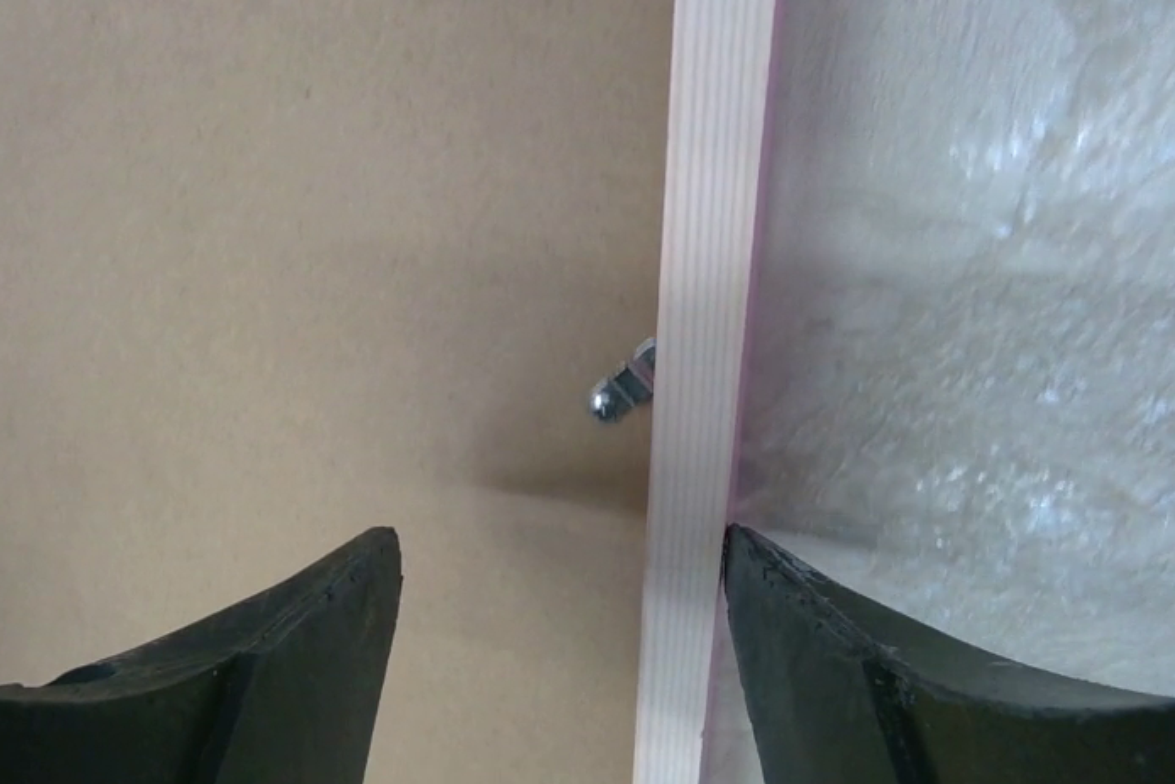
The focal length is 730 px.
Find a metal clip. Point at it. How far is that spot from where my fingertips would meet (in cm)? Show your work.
Where the fingertips would meet: at (552, 541), depth ~ 14.8 cm
Metal clip: at (620, 385), depth ~ 15.6 cm
Ahead = object depth - fingertip depth = 15.6 - 14.8 = 0.8 cm
Right of the fingertips ~ 1.4 cm
Down from the fingertips ~ -3.2 cm
Total distance = sqrt(ahead**2 + right**2 + down**2) = sqrt(0.8**2 + 1.4**2 + (-3.2)**2) = 3.6 cm
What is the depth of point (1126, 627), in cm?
14.0
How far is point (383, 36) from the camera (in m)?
0.15
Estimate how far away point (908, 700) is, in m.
0.07
